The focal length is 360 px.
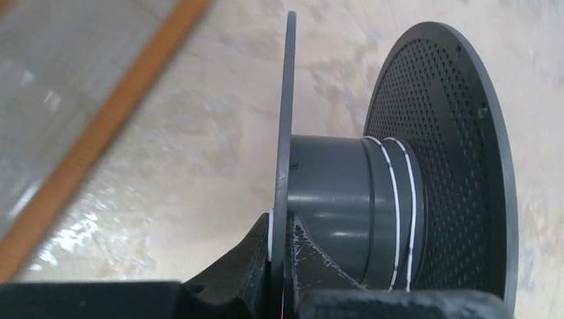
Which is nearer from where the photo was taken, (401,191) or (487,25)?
(401,191)

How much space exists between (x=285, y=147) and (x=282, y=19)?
1.015ft

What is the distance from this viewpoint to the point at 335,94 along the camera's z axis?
1.279ft

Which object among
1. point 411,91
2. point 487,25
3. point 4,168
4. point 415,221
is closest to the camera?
point 415,221

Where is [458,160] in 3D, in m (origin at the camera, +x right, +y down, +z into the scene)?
(0.065, 0.000, 0.126)

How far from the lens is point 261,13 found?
376 millimetres

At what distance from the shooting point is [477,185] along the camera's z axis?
4.47 inches

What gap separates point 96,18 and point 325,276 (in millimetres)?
345

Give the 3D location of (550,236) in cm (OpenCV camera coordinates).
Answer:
(36.4, 10.4, 45.5)

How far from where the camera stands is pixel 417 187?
15.2 cm

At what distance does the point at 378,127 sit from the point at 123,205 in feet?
0.770

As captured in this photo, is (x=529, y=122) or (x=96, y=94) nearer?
(x=96, y=94)

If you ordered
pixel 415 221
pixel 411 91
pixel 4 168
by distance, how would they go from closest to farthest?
pixel 415 221, pixel 411 91, pixel 4 168

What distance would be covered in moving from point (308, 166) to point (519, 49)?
48.1 centimetres

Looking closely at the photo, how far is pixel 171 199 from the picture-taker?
33.2 cm

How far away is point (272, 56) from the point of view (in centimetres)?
37.5

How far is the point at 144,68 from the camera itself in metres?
0.314

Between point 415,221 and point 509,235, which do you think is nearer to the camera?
point 509,235

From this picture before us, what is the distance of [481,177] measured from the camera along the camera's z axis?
111 millimetres

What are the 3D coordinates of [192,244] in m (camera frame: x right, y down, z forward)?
(-0.082, 0.079, 0.333)

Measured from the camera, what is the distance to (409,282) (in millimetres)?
151

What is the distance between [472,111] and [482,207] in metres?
0.034
